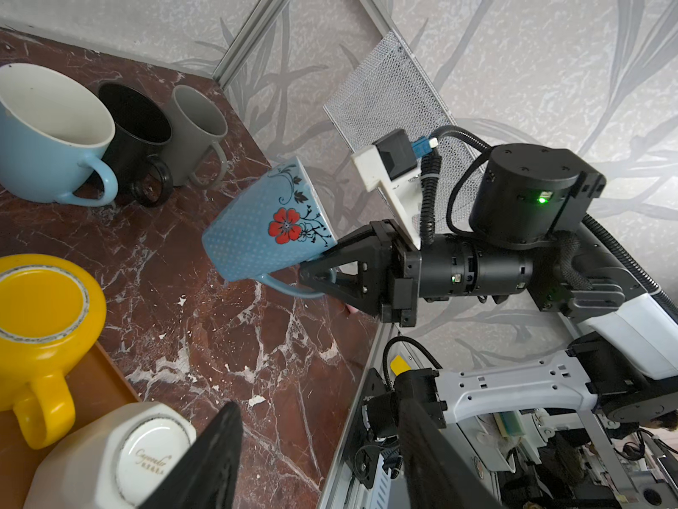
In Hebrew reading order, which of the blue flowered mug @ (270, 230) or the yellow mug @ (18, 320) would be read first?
the blue flowered mug

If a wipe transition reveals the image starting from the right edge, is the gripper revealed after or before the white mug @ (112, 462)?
before

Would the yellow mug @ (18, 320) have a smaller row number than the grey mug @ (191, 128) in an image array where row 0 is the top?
no

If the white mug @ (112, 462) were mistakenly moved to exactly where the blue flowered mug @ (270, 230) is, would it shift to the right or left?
right

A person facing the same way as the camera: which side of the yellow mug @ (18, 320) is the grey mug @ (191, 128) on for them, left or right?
right

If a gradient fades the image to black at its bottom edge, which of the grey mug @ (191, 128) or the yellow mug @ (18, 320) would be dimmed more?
the yellow mug

